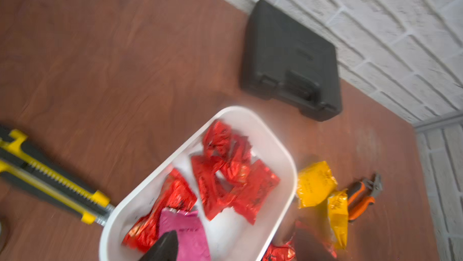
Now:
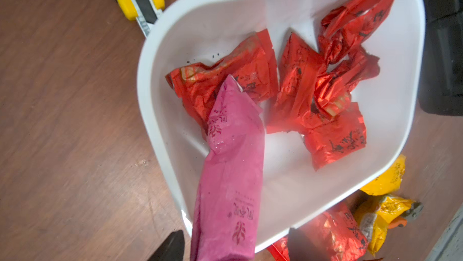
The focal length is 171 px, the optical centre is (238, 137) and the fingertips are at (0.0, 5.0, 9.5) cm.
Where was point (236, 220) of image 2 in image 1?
out of view
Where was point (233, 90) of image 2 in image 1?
[167, 218]
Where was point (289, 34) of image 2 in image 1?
[190, 157]
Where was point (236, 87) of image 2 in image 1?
[169, 214]
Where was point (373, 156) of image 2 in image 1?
[283, 188]
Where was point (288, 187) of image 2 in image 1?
[243, 247]
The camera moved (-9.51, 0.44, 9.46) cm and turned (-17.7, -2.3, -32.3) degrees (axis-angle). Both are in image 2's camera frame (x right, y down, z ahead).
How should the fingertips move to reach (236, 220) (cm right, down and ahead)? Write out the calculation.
Same point in image 1: out of view, so can't triangulate
Depth ≈ 9.1 cm
Right of the camera ≈ -0.1 cm
Down from the camera ≈ 4.1 cm
Offset = (right, down, depth) - fingertips = (-0.1, 4.1, 9.1) - (0.0, 5.0, 9.5) = (-0.1, -0.9, -0.4) cm
Would the fingertips close on that exact spot? maybe
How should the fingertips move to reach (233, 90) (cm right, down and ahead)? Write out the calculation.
Same point in image 1: (167, 218)
Lens distortion: small
With the camera's turn undone = (167, 218) rotated by (17.7, 2.3, 32.3) degrees = (162, 118)
Shift in x = 162 - 233 = -71 px
Pixels from centre = 162 - 238 = -76 px
Depth = (focal length * move right - pixels from centre * move ahead) / shift = (171 * (-9.51) - (-76) * 9.46) / (-71) = (-1626.21 - (-718.96)) / (-71) = -907.25 / (-71) = 12.8 cm
Right of the camera ≈ -0.3 cm
Down from the camera ≈ -3.3 cm
Offset = (right, down, depth) - fingertips = (-0.3, -3.3, 12.8) - (0.0, 5.0, 9.5) = (-0.3, -8.3, 3.3) cm
Would the fingertips close on that exact spot? no
